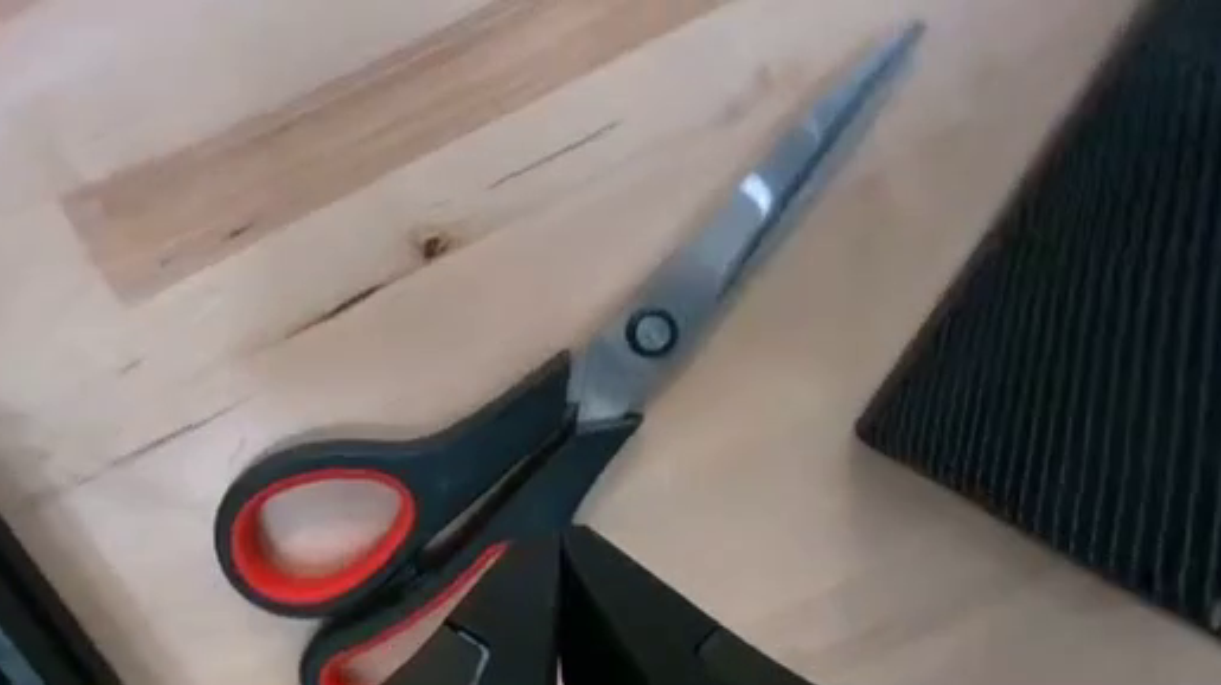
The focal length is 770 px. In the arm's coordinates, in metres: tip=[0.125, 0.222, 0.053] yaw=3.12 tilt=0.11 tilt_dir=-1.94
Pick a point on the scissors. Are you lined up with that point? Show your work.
Scissors: pixel (491, 477)
Going straight down, the gripper lands at: (537, 455)
Offset right in the picture ≈ -0.010 m
Offset up in the picture ≈ -0.005 m
Picture right, in the arm's axes = (cos(yaw), sin(yaw)) = (cos(3.12), sin(3.12)) = (-1.000, 0.022)
Picture up, in the arm's axes = (-sin(yaw), cos(yaw)) = (-0.022, -1.000)
Move = offset right × picture right + offset up × picture up = -0.010 × (-1.000, 0.022) + (-0.005) × (-0.022, -1.000) = (0.010, 0.005) m
New position = tip + move = (0.125, 0.222) + (0.010, 0.005) = (0.135, 0.227) m
Length of the move = √(0.010² + 0.005²) = 0.011 m
Lined up (within 0.02 m)? 0.011 < 0.02, so yes
